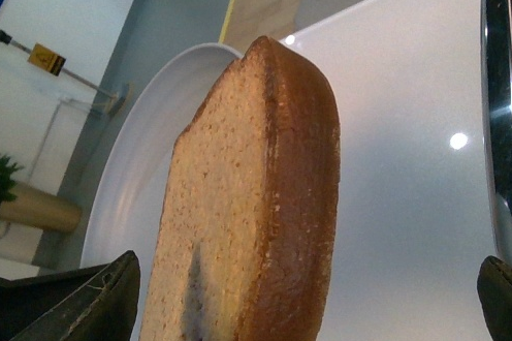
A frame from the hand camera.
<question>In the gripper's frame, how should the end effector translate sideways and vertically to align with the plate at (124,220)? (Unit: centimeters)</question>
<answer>left by 11.3; down by 10.0</answer>
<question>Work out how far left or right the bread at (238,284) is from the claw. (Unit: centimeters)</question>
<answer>left by 1.5</answer>
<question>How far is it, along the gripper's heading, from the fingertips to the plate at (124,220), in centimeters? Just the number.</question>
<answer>15.6</answer>
